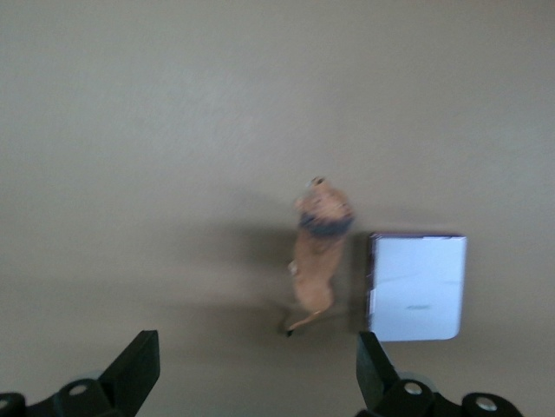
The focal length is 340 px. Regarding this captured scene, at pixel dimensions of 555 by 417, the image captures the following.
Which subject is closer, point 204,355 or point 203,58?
point 203,58

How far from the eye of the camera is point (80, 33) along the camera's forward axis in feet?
0.801

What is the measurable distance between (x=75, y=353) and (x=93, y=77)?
0.710 feet

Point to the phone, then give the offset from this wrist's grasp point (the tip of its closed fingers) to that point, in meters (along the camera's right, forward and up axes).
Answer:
(416, 287), offset (0.118, 0.100, 0.002)

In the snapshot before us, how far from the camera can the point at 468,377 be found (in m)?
0.292

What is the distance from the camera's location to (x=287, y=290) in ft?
0.900

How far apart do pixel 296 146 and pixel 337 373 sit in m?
0.193

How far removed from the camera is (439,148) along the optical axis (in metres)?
0.269

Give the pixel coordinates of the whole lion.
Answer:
(320,252)

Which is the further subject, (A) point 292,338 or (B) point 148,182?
(A) point 292,338

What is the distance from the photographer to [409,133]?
0.266 meters

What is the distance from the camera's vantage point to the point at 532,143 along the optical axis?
27.3cm

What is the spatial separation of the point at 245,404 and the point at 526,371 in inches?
9.76

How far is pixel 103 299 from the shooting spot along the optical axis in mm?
266

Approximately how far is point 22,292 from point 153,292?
10.1 cm

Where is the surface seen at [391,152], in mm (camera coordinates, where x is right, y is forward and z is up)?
(89, 267, 48)

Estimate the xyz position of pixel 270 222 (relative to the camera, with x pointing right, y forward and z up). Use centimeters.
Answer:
(-0.7, 26.8, -0.8)

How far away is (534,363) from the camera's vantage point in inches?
11.57
